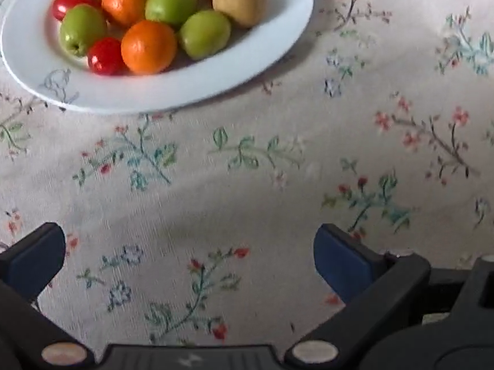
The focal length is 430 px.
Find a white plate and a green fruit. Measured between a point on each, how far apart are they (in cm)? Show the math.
White plate: at (37, 63), depth ≈ 23.8 cm
Green fruit: at (205, 32), depth ≈ 21.9 cm
Offset in the image plane ≈ 9.8 cm
Depth offset = 23.8 - 21.9 = 1.9 cm
Distance = √(offset in the image plane² + depth offset²) = √(9.8² + 1.9²) = 10.0 cm
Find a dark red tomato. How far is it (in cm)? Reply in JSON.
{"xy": [103, 58], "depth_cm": 22.1}
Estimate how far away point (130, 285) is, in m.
0.163
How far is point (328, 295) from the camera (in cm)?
14.8
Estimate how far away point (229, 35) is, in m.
0.226
